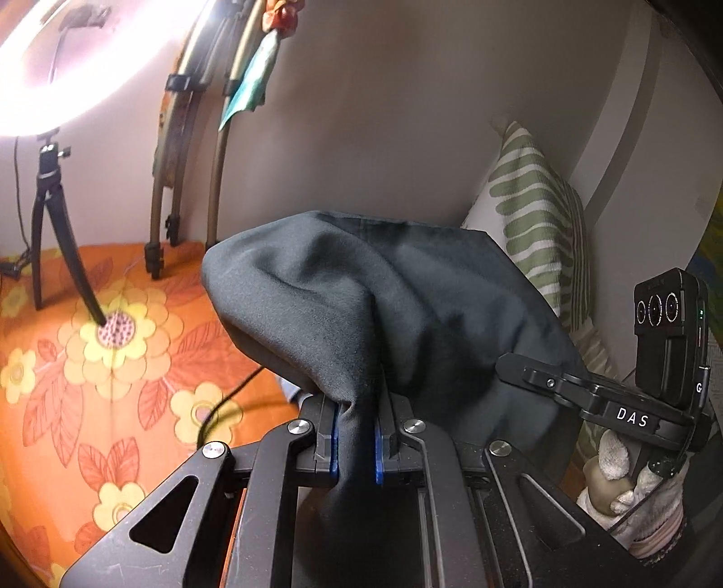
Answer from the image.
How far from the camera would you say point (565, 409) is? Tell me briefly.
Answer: The camera is separated from point (565, 409) by 13.6 cm.
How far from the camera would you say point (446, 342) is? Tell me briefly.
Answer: The camera is separated from point (446, 342) by 14.6 cm.
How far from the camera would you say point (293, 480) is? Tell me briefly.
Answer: The camera is separated from point (293, 480) by 6.0 cm.
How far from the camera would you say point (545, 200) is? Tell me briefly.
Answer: The camera is separated from point (545, 200) by 44.6 cm.
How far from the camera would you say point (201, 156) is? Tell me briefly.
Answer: The camera is separated from point (201, 156) by 30.6 cm.
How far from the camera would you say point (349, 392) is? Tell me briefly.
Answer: The camera is separated from point (349, 392) by 8.6 cm.
